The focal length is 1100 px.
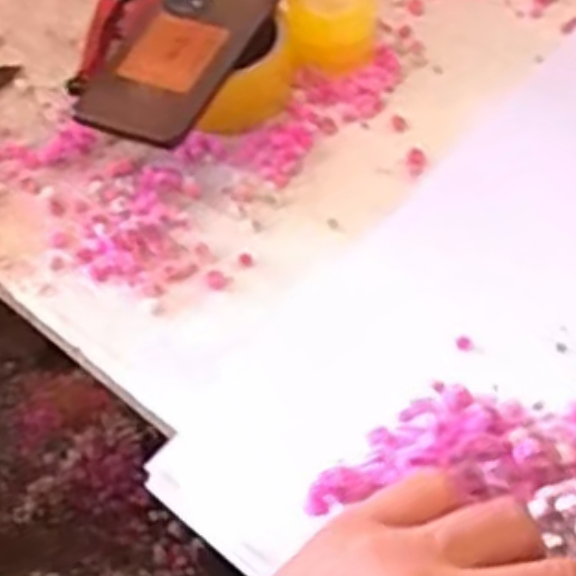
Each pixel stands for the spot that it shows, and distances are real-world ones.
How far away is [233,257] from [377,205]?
95 mm

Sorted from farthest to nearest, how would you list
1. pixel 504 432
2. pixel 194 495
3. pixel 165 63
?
pixel 165 63
pixel 194 495
pixel 504 432

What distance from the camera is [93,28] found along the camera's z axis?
0.78m

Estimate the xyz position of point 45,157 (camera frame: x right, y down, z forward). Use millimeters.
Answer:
(-157, -84, 703)

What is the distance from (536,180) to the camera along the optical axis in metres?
0.67

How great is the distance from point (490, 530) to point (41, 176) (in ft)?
1.42

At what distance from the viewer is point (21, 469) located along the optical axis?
1163mm

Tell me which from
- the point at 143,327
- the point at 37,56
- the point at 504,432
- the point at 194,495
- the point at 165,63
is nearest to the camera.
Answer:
the point at 504,432

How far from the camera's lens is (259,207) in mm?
675

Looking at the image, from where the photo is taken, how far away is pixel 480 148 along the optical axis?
0.69 metres

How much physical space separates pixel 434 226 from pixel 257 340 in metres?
0.13

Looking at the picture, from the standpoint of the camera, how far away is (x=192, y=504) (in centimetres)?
55.6

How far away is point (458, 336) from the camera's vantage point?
0.61 m

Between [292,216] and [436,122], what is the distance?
121 mm

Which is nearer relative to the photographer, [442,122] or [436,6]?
[442,122]

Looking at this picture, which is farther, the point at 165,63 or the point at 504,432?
the point at 165,63

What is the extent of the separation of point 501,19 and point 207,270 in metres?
0.30

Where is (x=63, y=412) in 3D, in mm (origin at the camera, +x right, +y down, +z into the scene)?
(-245, 136, 1198)

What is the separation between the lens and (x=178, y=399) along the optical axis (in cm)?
59.8

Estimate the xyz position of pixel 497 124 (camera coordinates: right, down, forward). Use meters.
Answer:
(0.134, -0.105, 0.709)

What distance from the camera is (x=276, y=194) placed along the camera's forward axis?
0.68 meters

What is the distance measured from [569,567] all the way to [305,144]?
1.328 ft

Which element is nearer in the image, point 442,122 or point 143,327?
point 143,327
